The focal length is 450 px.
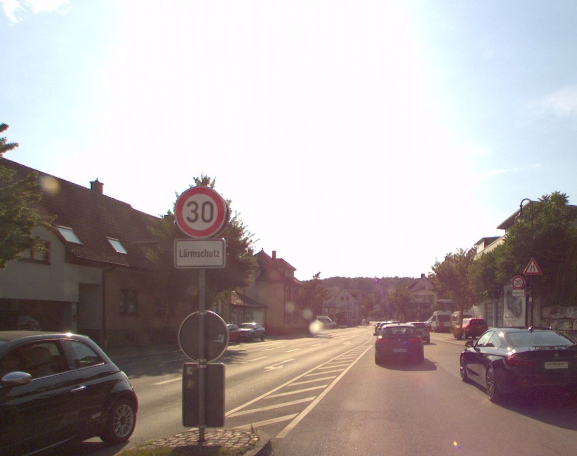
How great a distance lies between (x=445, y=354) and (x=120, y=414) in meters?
15.8

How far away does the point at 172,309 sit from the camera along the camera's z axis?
35.0m

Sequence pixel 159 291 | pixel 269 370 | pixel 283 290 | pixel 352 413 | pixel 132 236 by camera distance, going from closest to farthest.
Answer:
pixel 352 413
pixel 269 370
pixel 159 291
pixel 132 236
pixel 283 290

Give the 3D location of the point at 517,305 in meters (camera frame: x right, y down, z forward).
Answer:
(11.80, 3.71, 21.36)

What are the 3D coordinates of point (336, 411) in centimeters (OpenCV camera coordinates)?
(80, 308, 741)

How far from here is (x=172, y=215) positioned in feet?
18.7

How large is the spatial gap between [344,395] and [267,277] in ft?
162

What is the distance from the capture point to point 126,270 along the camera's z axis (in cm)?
2993

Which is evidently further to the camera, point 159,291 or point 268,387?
point 159,291

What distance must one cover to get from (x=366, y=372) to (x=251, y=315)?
115 ft

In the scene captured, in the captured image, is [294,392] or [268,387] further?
[268,387]

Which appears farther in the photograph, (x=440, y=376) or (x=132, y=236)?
(x=132, y=236)

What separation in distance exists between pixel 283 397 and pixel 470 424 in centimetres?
455

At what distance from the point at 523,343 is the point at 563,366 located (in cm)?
98

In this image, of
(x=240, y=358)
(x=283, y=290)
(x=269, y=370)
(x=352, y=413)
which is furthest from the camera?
(x=283, y=290)

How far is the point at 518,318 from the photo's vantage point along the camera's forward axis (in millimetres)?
21121

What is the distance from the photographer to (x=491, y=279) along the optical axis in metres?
24.5

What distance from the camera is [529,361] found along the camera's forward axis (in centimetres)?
653

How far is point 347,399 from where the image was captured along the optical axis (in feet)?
28.3

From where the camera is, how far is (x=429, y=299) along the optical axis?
73988 millimetres

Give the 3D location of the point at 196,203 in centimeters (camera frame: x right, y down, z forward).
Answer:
(-100, -24, 581)

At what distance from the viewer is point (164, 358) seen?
22178mm

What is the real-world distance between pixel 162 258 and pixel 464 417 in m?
24.6
